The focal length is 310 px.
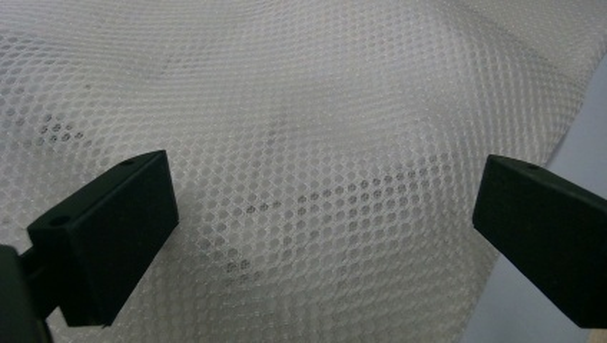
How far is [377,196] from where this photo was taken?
119mm

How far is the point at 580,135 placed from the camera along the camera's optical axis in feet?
0.466

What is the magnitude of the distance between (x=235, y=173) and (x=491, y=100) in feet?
0.370

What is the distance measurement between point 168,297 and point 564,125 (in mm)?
174

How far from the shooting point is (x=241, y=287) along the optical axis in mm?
106

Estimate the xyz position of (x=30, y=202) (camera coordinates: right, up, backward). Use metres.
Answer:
(-0.091, -0.010, -0.103)

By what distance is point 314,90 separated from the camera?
0.143m

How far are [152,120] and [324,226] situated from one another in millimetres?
84

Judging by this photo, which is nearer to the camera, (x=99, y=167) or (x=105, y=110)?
(x=99, y=167)

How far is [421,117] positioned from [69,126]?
143 mm

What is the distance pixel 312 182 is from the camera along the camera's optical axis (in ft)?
0.397

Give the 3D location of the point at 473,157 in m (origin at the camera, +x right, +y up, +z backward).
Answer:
(0.069, 0.006, -0.126)

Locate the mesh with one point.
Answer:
(322, 86)

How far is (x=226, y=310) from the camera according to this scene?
0.105 meters

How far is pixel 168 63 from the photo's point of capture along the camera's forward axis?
0.498 feet

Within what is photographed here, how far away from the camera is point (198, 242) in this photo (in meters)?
0.104
